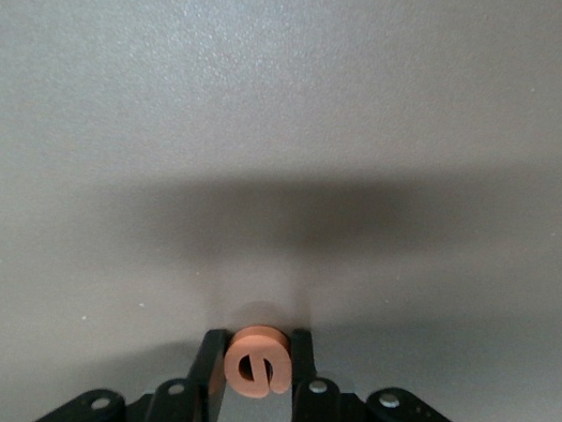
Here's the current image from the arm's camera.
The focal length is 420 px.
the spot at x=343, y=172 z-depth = 14.5 cm
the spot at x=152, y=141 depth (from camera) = 14.1 cm
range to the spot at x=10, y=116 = 13.8 cm
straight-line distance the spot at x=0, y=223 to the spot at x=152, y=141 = 6.1 cm
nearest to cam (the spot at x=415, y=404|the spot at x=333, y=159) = the spot at x=415, y=404
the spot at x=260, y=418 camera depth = 16.3 cm
